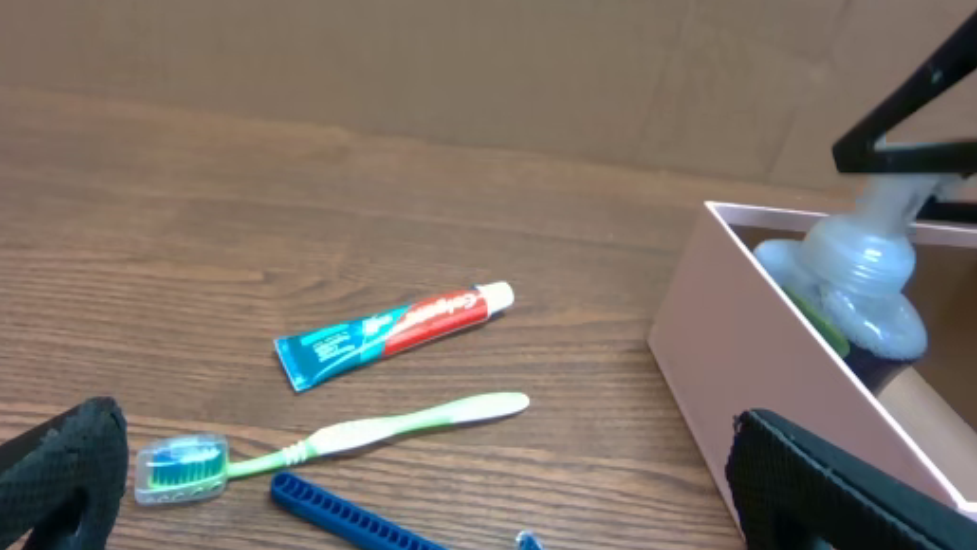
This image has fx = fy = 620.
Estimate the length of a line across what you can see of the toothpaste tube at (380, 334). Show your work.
Real span: about 14.4 cm
Edge pixels: (283, 367), (510, 291)
Span in the image = sqrt((510 - 283)^2 + (367 - 291)^2) = 239 px
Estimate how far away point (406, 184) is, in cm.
52.8
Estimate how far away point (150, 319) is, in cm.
34.6
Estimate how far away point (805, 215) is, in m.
0.344
